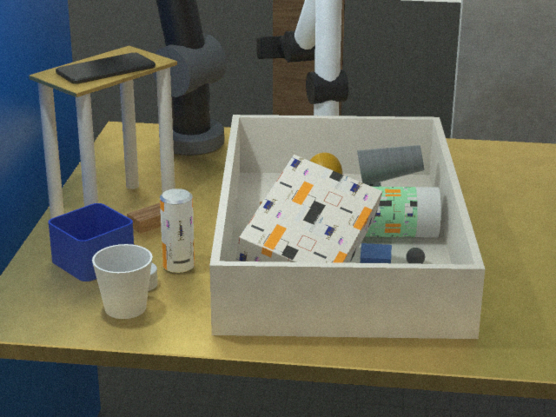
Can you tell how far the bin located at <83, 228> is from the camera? 1.9 metres
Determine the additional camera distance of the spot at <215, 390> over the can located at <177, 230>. 1.1 metres
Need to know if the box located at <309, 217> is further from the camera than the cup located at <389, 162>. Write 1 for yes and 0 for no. 0
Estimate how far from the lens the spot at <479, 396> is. 2.9 metres
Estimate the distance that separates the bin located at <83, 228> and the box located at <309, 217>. 0.4 metres
